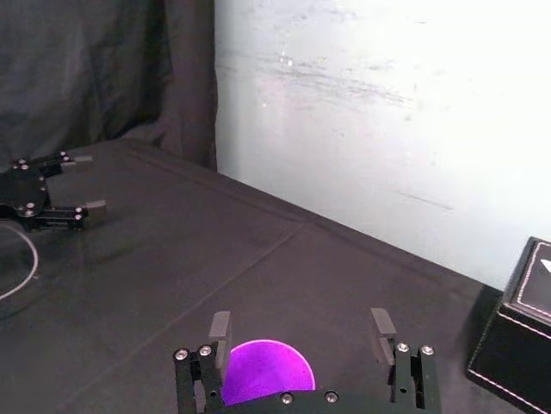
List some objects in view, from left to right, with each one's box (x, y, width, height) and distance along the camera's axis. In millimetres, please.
purple round object: [221, 340, 94, 65], 257 mm
black leather box: [467, 238, 84, 176], 274 mm

